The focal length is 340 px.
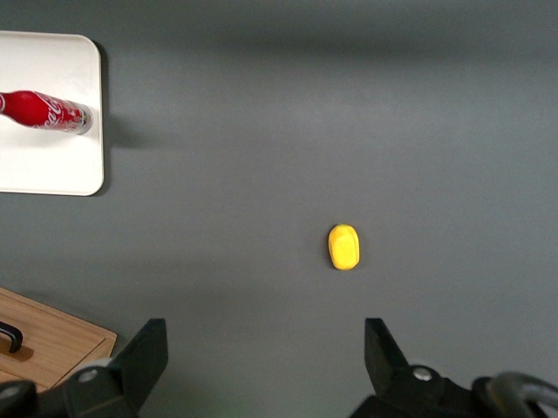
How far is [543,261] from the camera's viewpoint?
2.001ft

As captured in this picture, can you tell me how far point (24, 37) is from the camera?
55.2 cm

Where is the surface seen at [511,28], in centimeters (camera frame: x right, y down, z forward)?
(37.8, -30.1, 55.2)

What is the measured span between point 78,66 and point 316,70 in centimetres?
40.0

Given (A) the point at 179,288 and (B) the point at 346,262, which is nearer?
(B) the point at 346,262

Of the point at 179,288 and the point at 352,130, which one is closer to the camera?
the point at 352,130

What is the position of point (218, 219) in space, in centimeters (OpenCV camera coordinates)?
(-11.4, 1.7, 59.6)

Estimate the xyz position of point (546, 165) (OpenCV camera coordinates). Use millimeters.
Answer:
(463, -77, 585)

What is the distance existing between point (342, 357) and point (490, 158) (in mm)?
450

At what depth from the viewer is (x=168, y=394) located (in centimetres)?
64.5

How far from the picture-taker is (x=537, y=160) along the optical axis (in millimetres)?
583

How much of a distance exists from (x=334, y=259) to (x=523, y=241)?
1.156 feet

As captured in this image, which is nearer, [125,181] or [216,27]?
[216,27]

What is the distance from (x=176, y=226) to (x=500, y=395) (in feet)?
1.87

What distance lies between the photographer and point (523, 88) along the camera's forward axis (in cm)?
56.6

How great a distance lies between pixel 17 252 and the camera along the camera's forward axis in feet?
1.98

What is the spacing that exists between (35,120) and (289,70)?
383mm

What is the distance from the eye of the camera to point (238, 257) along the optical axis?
0.61 metres

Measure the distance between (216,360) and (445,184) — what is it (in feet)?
1.74

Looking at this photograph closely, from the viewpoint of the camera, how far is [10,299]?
594mm

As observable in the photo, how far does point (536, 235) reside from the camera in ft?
1.98
